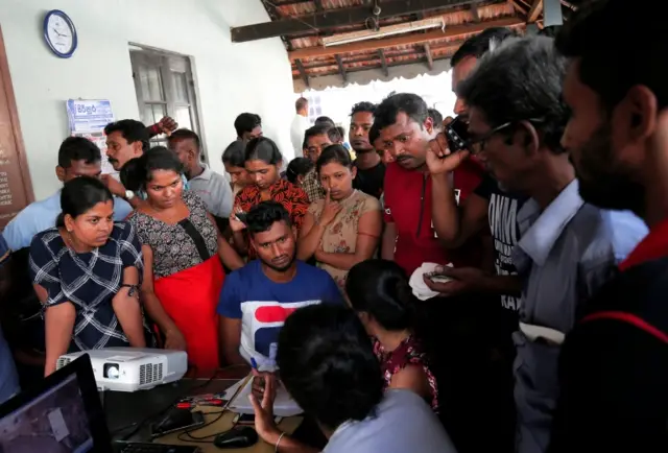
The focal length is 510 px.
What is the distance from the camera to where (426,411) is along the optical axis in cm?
122

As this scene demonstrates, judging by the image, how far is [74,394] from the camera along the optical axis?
1.16m

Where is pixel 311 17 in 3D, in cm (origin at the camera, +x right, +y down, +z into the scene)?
(-29, -269, 659)

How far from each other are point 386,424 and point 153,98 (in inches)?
167

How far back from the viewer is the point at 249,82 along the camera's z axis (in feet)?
23.0

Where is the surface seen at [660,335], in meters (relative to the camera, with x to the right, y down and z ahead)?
(0.27, 0.09, 0.43)

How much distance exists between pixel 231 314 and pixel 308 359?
1.03 m

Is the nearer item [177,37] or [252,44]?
[177,37]

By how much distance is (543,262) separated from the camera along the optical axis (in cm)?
99

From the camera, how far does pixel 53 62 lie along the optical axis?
3.39 metres

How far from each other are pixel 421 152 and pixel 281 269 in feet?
2.42

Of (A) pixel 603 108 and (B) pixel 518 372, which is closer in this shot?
(A) pixel 603 108

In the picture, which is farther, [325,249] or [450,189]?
[325,249]

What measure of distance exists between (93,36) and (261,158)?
6.90ft

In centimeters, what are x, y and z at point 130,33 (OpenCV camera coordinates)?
(-169, -160, 427)

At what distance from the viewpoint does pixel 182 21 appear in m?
5.18

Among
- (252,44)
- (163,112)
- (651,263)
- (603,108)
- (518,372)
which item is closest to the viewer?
(651,263)

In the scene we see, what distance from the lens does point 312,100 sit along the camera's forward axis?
11.4m

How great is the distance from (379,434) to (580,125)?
32.2 inches

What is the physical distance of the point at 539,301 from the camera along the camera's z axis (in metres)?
0.99

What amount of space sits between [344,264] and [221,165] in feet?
12.2

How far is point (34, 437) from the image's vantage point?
104 centimetres

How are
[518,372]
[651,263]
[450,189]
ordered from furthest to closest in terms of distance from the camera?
[450,189], [518,372], [651,263]
